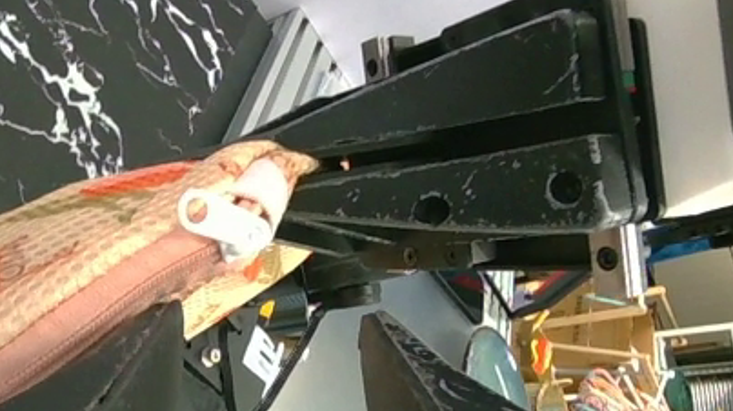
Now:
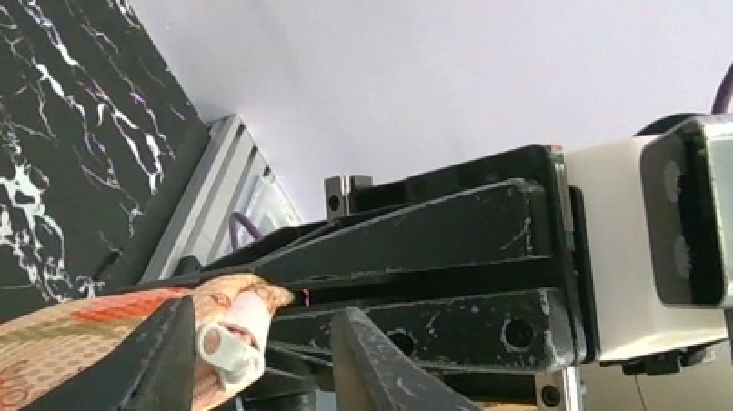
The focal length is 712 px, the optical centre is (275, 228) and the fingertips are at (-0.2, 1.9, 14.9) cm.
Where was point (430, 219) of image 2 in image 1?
[463, 66]
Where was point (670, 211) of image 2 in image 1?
out of view
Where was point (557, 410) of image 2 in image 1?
[614, 273]
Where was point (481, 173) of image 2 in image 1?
[524, 12]
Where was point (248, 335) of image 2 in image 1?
[258, 204]
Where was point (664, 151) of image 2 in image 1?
out of view
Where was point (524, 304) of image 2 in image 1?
[571, 154]
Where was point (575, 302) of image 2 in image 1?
[634, 150]
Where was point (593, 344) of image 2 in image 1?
[657, 198]
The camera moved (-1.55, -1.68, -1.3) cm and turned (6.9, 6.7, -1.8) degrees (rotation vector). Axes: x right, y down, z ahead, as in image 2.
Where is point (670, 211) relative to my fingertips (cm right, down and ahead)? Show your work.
Same point in image 1: out of view, so can't triangulate
Depth ≈ 17.0 cm
Right of the camera = (x - centre x) * depth / focal length = (670 - 275) * 17.0 / 712 = 9.4 cm
Down from the camera = (y - centre y) * depth / focal length = (211 - 228) * 17.0 / 712 = -0.4 cm
From the fingertips = (right, down, depth) - fingertips = (9.4, -0.4, 17.0) - (-0.2, 1.9, 14.9) = (9.6, -2.3, 2.1) cm
Between the fingers? no
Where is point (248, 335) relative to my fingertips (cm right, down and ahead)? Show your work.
Same point in image 1: (258, 204)
Lens distortion: small
Corrected for the turn = (258, 204) rotated by (-6.9, -6.7, 1.8) degrees = (173, 288)
Disparity in x = 173 - 248 = -75 px
Pixels from centre = 173 - 275 = -102 px
Depth = (focal length * move right - pixels from centre * move ahead) / disparity = (712 * (-1.55) - (-102) * (-1.3)) / (-75) = (-1103.6 - 132.6) / (-75) = -1236.2 / (-75) = 16.5 cm
Right of the camera = (x - centre x) * depth / focal length = (248 - 275) * 16.5 / 712 = -0.6 cm
Down from the camera = (y - centre y) * depth / focal length = (335 - 228) * 16.5 / 712 = 2.5 cm
From the fingertips = (right, down, depth) - fingertips = (-0.6, 2.5, 16.5) - (-0.2, 1.9, 14.9) = (-0.4, 0.6, 1.6) cm
Between the fingers? maybe
